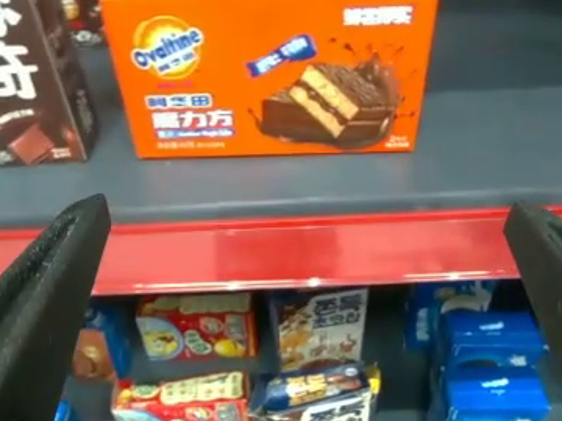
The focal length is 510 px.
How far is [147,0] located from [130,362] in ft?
1.66

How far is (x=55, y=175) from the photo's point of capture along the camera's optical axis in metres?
0.32

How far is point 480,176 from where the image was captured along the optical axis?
307 mm

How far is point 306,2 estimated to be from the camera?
0.881 ft

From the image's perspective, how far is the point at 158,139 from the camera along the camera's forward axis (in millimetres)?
318

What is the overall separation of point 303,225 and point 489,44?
27.4 centimetres

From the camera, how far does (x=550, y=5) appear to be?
0.52 metres

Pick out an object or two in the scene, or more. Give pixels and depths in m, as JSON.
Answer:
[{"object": "orange cake box", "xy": [275, 58], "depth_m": 0.287}]

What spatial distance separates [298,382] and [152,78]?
318 millimetres

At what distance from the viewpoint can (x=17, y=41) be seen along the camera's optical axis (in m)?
0.28

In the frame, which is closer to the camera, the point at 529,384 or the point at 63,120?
the point at 63,120

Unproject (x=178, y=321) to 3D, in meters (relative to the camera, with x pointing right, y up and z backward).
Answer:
(-0.123, -0.136, -0.621)

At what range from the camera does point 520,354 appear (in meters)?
0.55

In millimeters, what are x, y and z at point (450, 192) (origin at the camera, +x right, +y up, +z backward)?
(95, 9, -295)

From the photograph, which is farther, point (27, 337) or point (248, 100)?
point (248, 100)

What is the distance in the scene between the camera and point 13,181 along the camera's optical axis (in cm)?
31.7

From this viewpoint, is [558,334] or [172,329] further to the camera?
[172,329]

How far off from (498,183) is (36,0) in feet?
0.88
